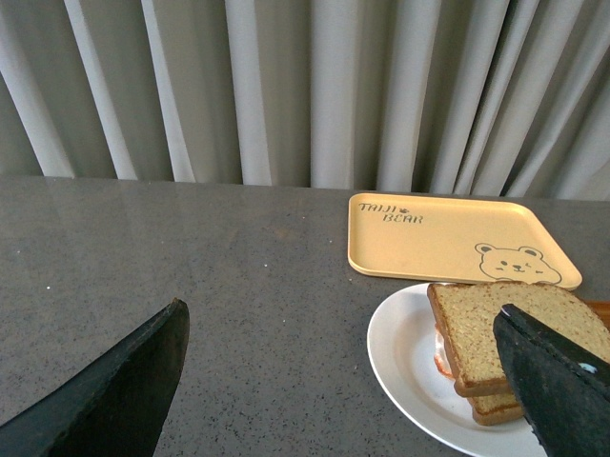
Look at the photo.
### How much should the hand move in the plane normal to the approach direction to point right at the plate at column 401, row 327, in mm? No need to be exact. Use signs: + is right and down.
(94, 217)

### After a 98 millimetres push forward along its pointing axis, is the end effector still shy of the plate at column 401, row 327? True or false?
True.

